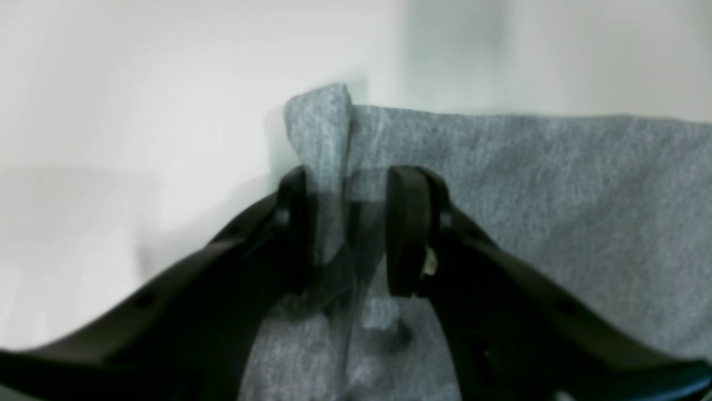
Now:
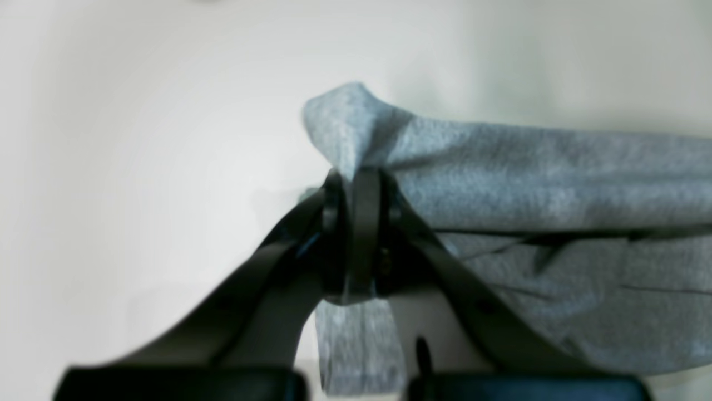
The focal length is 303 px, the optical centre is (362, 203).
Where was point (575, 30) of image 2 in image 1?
out of view
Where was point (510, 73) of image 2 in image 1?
[601, 16]
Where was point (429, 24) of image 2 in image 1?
out of view
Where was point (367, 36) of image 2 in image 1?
out of view
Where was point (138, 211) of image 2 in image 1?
out of view
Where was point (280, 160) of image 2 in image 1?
[212, 69]
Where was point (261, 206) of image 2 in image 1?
[166, 150]
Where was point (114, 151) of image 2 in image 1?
out of view
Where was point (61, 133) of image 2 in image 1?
out of view
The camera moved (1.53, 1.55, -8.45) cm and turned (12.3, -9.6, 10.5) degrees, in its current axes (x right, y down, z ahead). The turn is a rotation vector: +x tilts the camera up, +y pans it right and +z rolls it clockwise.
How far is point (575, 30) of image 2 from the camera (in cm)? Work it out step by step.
In image 1: out of view, so can't triangulate
Estimated depth ≈ 24.2 cm
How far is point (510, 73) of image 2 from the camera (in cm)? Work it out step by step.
In image 1: (601, 16)
Lens distortion: small
Corrected for the turn = (601, 16) rotated by (-12.3, 9.6, -10.5) degrees = (622, 33)
Disparity in x = 622 − 510 = 112 px
Pixels from centre = 622 − 362 = 260 px
Depth = (focal length × move right − pixels from centre × move ahead) / disparity = (303 × 1.53 − 260 × (-8.45)) / 112 = (463.59 − (-2197)) / 112 = 2660.59 / 112 = 23.8 cm
